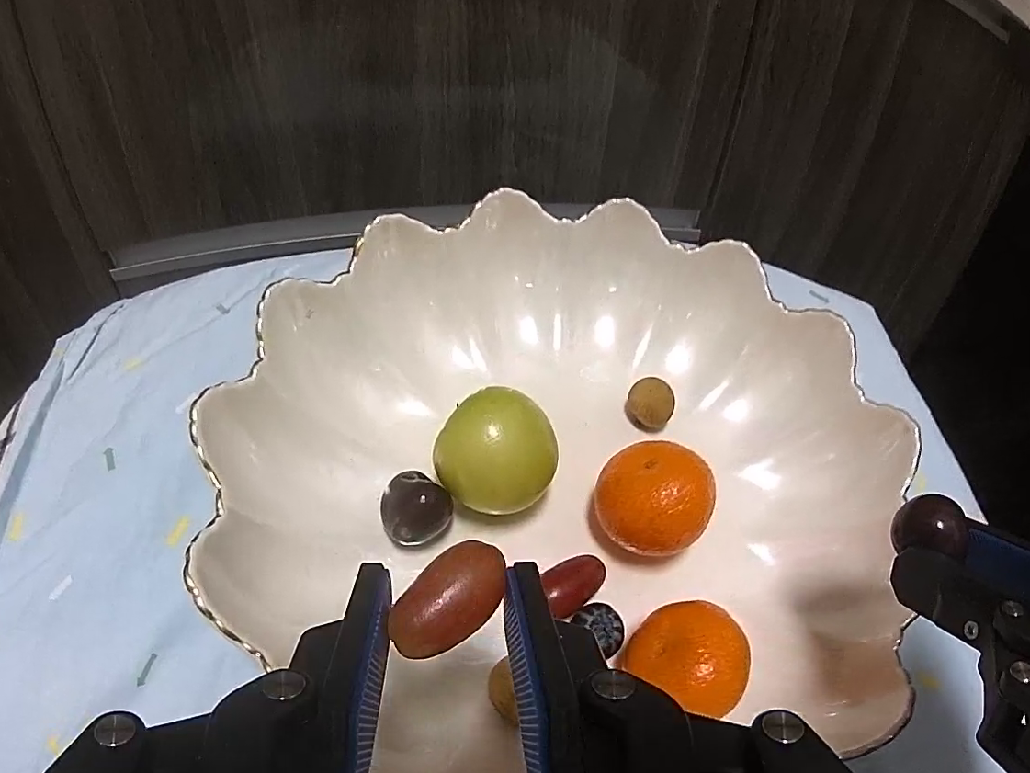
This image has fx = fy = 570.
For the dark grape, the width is 2.8 centimetres.
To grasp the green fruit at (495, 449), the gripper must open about 4.7 centimetres.
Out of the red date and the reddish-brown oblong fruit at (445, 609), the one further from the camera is the red date.
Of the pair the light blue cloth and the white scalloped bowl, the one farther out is the white scalloped bowl.
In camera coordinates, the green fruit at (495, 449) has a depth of 20.2 centimetres.
